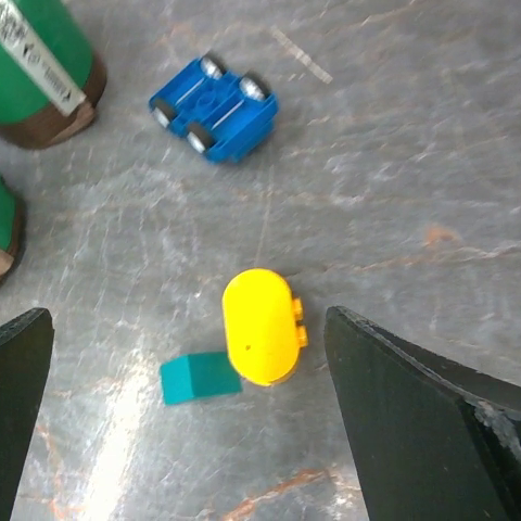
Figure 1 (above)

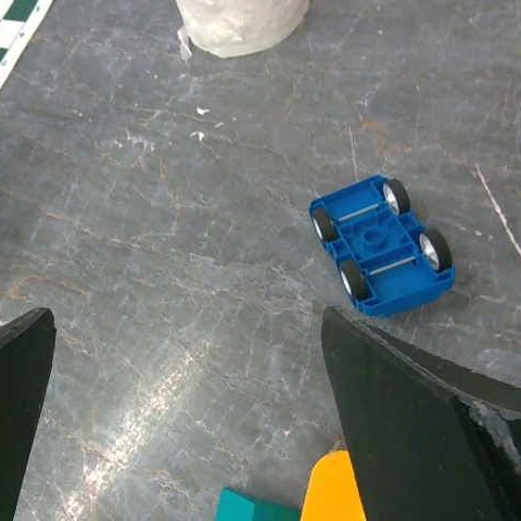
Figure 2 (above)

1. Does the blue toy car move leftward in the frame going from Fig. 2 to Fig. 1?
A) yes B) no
A
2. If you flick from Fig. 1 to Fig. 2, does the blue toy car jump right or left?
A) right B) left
A
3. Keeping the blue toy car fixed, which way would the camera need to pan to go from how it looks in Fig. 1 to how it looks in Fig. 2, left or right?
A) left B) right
A
